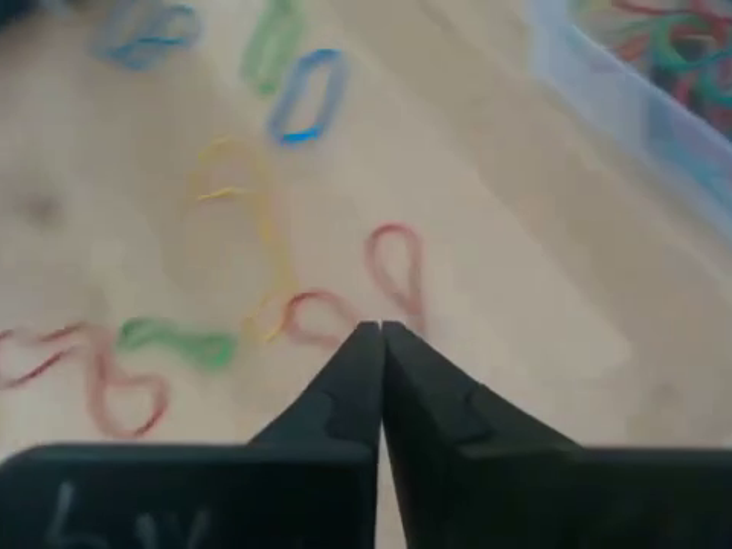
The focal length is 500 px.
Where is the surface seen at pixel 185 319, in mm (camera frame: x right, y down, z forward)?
(-109, 27, 290)

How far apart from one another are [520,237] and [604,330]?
2.45 inches

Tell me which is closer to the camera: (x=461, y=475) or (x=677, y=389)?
(x=461, y=475)

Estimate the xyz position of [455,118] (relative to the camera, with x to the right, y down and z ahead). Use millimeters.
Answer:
(53, -95, 304)

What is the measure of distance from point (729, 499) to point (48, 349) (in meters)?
0.349

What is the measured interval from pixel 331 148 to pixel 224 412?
17.1 cm

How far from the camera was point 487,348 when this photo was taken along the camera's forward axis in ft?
0.844

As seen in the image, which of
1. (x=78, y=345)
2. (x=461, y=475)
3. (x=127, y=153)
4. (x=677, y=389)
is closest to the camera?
(x=461, y=475)

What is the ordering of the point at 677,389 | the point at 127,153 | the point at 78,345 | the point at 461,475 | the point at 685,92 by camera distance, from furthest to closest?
the point at 127,153
the point at 78,345
the point at 685,92
the point at 677,389
the point at 461,475

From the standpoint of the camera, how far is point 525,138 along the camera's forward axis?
0.957 feet

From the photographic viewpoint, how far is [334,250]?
289 millimetres

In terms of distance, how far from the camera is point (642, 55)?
29.0 cm

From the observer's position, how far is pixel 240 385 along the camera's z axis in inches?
10.69

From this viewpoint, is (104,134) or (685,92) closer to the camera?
(685,92)

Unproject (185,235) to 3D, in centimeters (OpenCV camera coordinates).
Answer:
(-11.6, -2.5, 30.9)

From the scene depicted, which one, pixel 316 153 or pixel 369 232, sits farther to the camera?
pixel 316 153

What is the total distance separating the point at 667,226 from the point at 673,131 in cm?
5.3

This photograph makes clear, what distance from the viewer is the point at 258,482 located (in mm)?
34

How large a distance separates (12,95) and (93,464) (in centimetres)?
46.8

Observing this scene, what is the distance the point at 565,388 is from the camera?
0.245 m

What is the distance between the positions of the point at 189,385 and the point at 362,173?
0.527 ft

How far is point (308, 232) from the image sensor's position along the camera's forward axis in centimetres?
29.5

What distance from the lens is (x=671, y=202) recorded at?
266 mm
